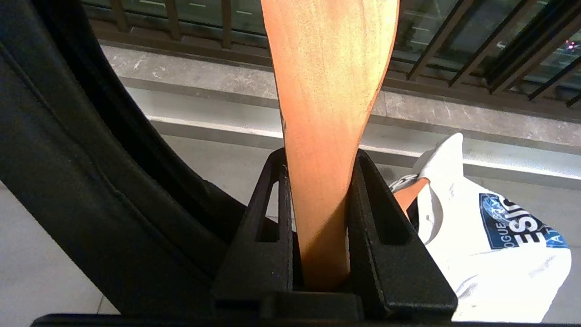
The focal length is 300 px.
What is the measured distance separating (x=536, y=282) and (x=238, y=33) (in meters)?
0.881

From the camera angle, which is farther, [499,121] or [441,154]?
[499,121]

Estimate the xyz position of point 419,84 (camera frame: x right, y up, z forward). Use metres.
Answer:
(0.366, 0.236, 0.842)

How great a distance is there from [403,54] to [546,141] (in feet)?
1.771

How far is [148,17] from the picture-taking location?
2.445 ft

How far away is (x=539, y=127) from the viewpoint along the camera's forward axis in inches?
36.14

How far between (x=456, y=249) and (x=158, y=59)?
870 mm

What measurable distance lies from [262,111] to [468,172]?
81.6 centimetres

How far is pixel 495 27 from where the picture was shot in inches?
28.53

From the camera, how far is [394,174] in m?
1.091

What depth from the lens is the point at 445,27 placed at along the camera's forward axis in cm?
69.7

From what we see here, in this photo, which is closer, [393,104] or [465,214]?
[465,214]

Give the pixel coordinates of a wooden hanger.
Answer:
(324, 113)

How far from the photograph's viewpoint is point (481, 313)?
0.559 meters

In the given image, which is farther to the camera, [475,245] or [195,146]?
[195,146]

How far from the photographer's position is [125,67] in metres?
0.764

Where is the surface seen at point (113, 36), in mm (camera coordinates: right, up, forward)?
(-462, 335, 749)

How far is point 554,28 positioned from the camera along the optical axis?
2.294ft
